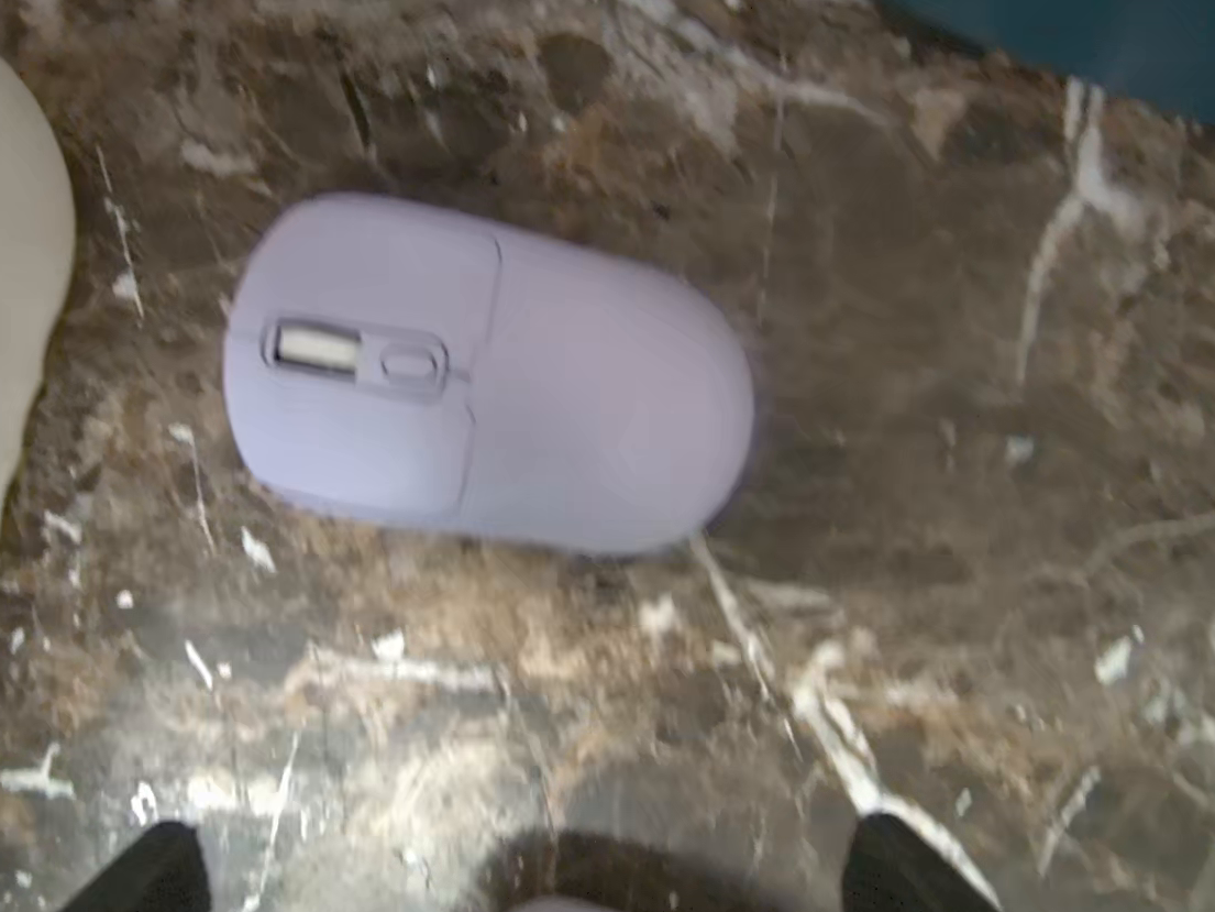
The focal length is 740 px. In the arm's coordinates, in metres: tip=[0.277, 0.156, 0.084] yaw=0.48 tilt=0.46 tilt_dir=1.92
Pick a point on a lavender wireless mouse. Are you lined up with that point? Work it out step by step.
Lavender wireless mouse: at (475, 377)
Where the gripper would land: (508, 672)
Gap right in the picture ≈ -0.008 m
Gap up in the picture ≈ 0.061 m
Picture right, in the arm's axes = (cos(yaw), sin(yaw)) = (cos(0.48), sin(0.48)) = (0.887, 0.462)
Picture up, in the arm's axes = (-sin(yaw), cos(yaw)) = (-0.462, 0.887)
Move = gap right · picture right + gap up · picture up = -0.008 · (0.887, 0.462) + 0.061 · (-0.462, 0.887) = (-0.035, 0.050) m
New position = tip + move = (0.277, 0.156) + (-0.035, 0.050) = (0.242, 0.206) m
Distance to move = √((-0.035)² + 0.050²) = 0.061 m
Lined up (within 0.02 m)? 0.061 ≥ 0.02, so no
